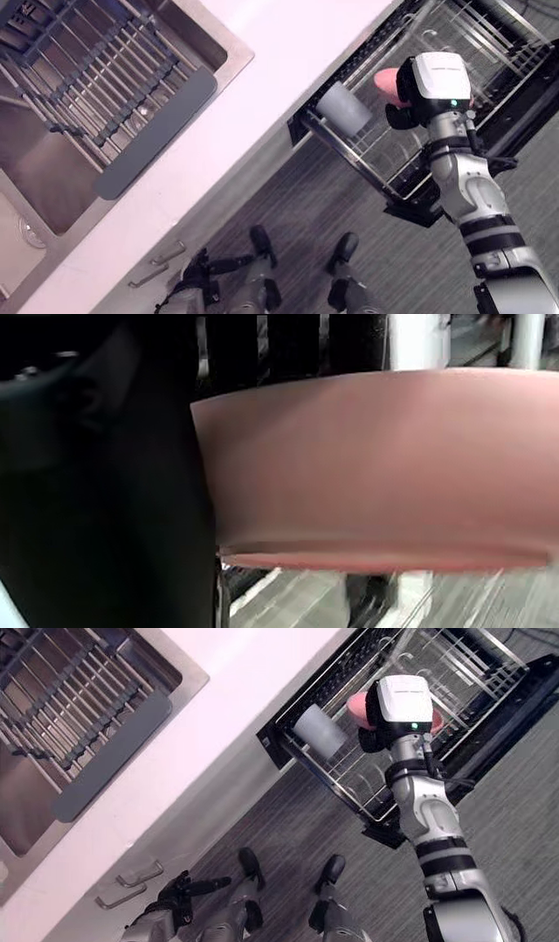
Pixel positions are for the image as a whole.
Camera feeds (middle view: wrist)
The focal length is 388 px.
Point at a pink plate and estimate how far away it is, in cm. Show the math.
Pixel: (426, 466)
Edges: (430, 371), (433, 570)
Apparent size = √((433 - 430)² + (570 - 371)²) = 199 px
Real size ≈ 4.2 cm
Depth = focal length · real size / apparent size = 388 · 4.2 / 199 = 8.2 cm
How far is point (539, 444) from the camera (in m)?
0.07
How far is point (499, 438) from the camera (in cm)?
7.4
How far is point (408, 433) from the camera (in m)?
0.08
